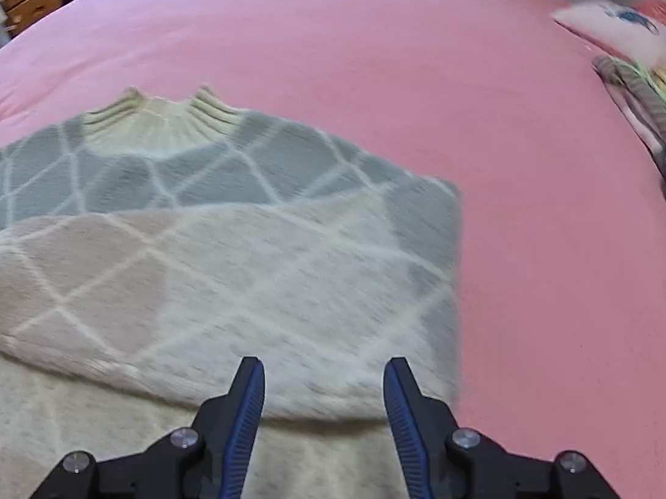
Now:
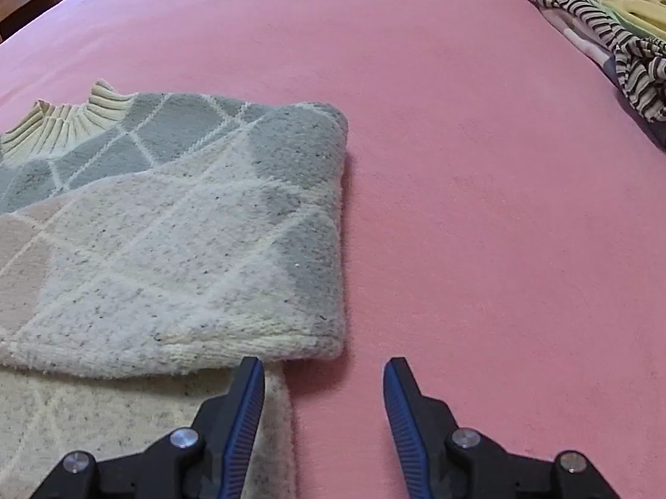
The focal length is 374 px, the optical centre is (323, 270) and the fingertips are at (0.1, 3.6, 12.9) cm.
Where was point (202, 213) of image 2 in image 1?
[343, 271]
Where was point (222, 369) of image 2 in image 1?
[371, 421]
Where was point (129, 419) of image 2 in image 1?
[265, 452]
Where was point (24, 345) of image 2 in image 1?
[148, 373]
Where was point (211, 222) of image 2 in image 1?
[355, 283]
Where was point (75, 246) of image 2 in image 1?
[195, 273]
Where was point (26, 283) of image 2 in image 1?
[136, 302]
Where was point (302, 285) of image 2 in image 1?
[441, 357]
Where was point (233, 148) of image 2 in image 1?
[369, 208]
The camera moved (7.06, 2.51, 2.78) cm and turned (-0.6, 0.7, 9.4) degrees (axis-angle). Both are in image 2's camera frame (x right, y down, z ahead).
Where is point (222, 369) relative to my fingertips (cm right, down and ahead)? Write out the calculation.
In image 1: (371, 421)
Lens distortion: small
Without the rotation = (371, 421) rotated by (0.6, -0.7, -9.4) degrees = (390, 407)
Disparity in x = 390 - 222 = 168 px
Pixels from centre = 390 - 323 = 67 px
Depth = (focal length · move right - pixels from centre · move ahead) / disparity = (374 · 7.06 - 67 · 2.78) / 168 = (2640.44 - 186.26) / 168 = 2454.18 / 168 = 14.6 cm
Right of the camera ≈ -4.2 cm
Down from the camera ≈ 4.1 cm
Offset = (right, down, depth) - fingertips = (-4.2, 4.1, 14.6) - (0.1, 3.6, 12.9) = (-4.3, 0.5, 1.7) cm
Between the fingers? no
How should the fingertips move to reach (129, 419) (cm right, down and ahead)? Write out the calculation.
In image 1: (265, 452)
Lens distortion: too large to triangulate
Estimated depth ≈ 14.1 cm
Right of the camera ≈ -8.7 cm
Down from the camera ≈ 6.7 cm
Offset = (right, down, depth) - fingertips = (-8.7, 6.7, 14.1) - (0.1, 3.6, 12.9) = (-8.8, 3.1, 1.2) cm
Between the fingers? no
